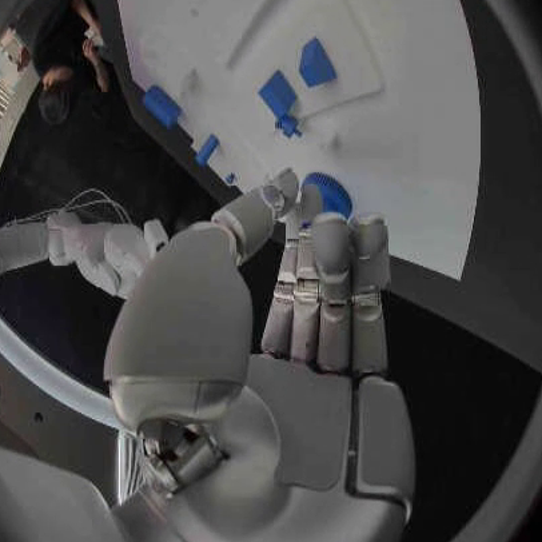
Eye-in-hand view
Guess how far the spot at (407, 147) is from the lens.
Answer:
88 mm
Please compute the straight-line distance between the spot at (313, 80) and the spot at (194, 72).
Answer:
153 mm
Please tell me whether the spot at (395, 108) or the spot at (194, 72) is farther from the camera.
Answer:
the spot at (194, 72)
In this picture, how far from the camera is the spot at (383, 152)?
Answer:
105 mm
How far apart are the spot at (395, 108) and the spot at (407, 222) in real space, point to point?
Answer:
93 mm
